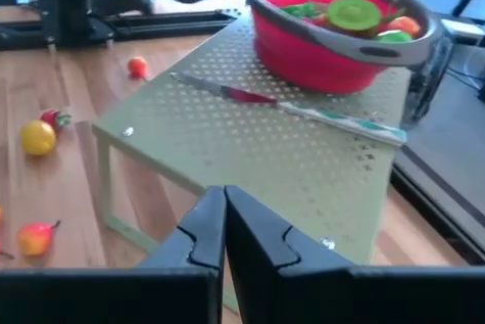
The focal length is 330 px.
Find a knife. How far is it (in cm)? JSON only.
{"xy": [386, 134], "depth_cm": 30.5}
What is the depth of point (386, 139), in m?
0.304
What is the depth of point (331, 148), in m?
0.290
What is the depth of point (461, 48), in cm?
286.5
